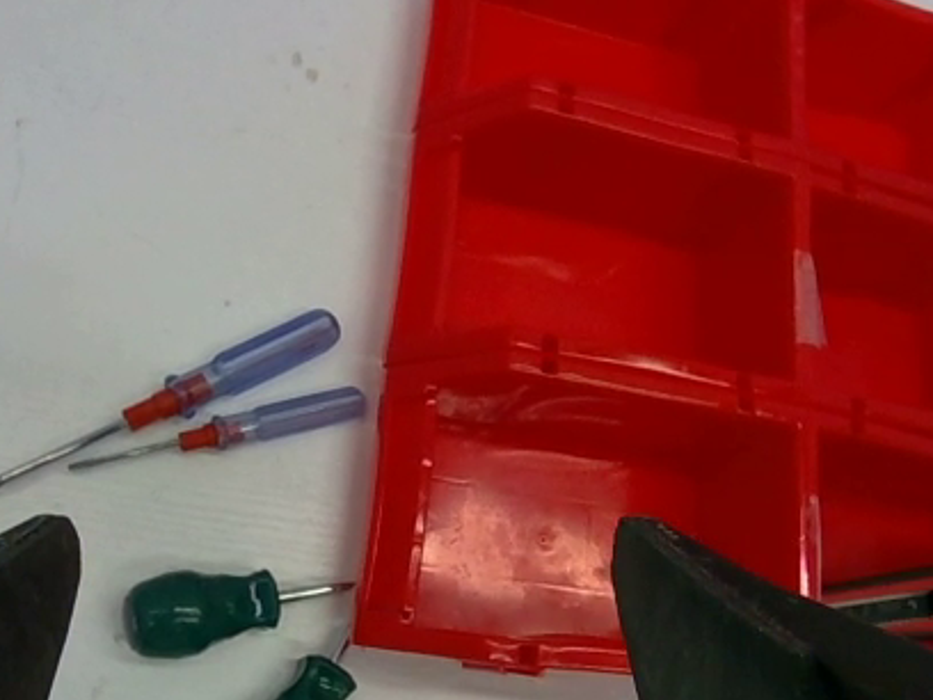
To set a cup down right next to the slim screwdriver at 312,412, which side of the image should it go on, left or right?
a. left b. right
a
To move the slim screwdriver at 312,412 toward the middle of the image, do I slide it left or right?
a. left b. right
b
